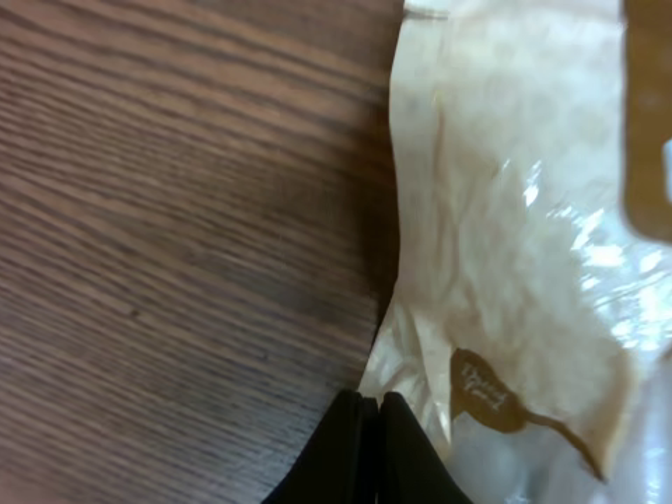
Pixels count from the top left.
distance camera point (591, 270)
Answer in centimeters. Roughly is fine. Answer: ~8 cm.
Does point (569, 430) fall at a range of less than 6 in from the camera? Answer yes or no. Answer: Yes.
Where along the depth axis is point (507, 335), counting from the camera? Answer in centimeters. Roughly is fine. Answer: ~9 cm.
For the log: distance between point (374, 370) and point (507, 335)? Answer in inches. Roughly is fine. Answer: ~2 in.
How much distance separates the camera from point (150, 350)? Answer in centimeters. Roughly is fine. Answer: ~15 cm.
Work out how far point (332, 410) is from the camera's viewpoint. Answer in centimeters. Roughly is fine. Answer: ~8 cm.
